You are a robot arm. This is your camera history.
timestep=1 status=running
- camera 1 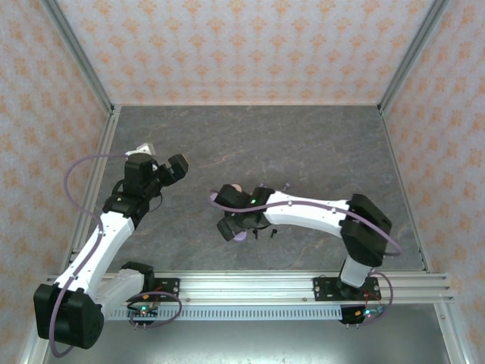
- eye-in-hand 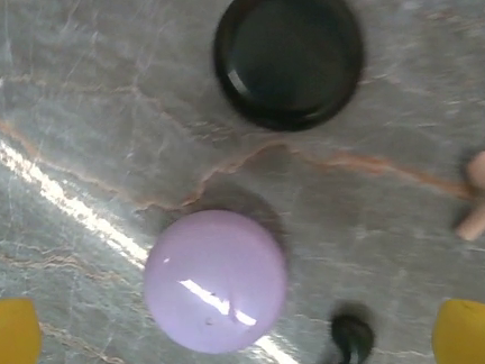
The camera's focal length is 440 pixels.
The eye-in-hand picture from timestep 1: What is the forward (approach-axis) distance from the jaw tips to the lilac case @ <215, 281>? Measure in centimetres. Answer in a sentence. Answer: The lilac case @ <215, 281> lies ahead of the gripper tips, along the gripper axis, by 4.3 cm.
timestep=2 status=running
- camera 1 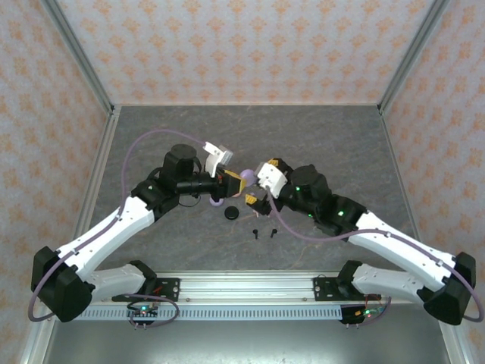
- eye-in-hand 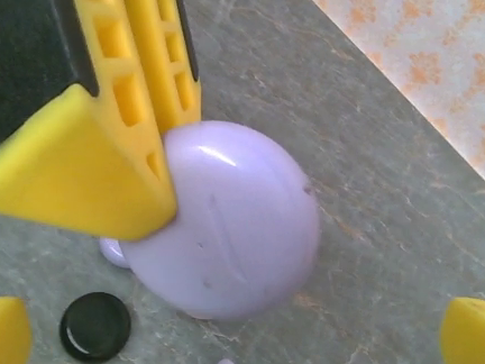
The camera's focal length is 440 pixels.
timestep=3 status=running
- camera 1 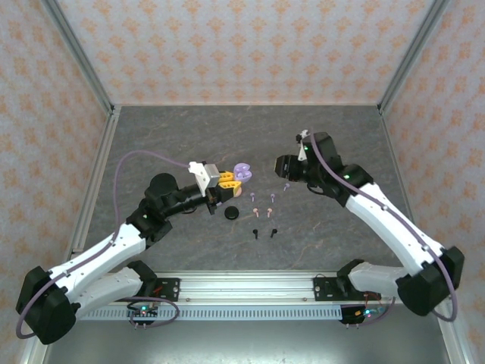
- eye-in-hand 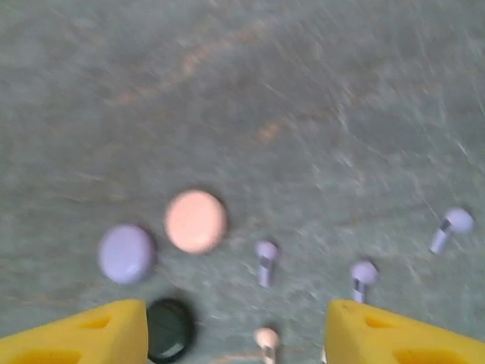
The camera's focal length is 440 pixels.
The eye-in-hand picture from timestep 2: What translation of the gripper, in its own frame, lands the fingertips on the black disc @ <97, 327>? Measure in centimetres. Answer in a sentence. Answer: My fingers reach the black disc @ <97, 327> once I move 9.8 cm to the left, 17.3 cm down and 15.5 cm forward.
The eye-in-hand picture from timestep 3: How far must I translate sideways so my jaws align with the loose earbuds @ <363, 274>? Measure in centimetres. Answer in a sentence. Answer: The off-center distance of the loose earbuds @ <363, 274> from the gripper centerline is 8.5 cm to the right.
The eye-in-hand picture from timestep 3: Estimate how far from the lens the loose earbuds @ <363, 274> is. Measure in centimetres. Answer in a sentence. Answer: The loose earbuds @ <363, 274> sits 28.9 cm from the camera.
